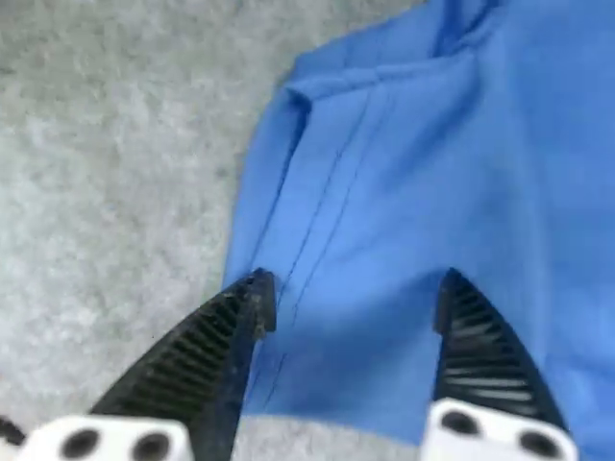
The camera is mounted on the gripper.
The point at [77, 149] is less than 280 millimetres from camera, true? yes
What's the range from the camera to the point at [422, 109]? Roughly 11.0 centimetres.
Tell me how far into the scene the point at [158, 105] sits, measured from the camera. Its depth is about 11.1 centimetres.
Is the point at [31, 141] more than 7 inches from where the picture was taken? no
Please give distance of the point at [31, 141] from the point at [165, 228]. About 4.1 centimetres apart.
